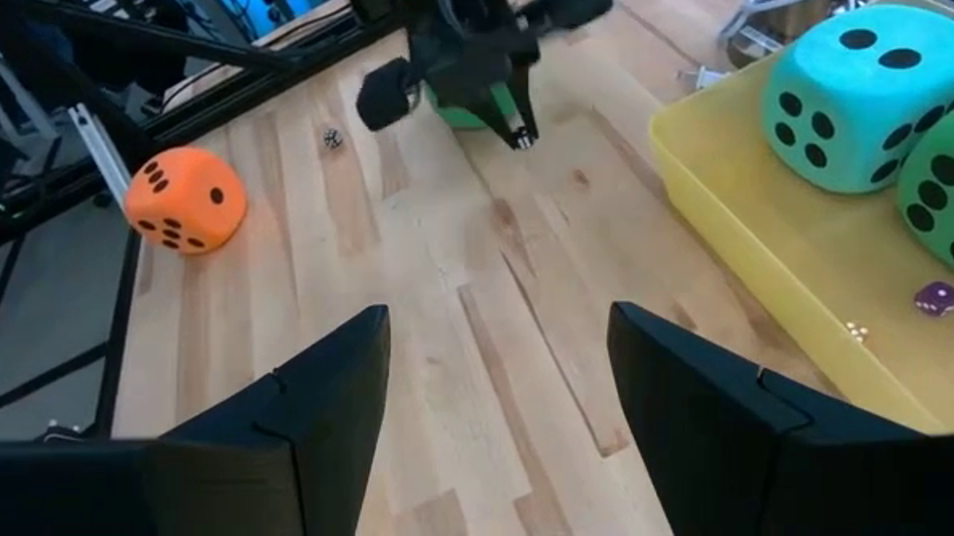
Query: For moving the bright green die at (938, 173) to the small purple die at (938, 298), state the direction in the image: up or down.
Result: Down
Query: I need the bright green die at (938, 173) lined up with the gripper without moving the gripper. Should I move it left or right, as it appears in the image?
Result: Left
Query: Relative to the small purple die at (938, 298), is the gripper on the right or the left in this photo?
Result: Left
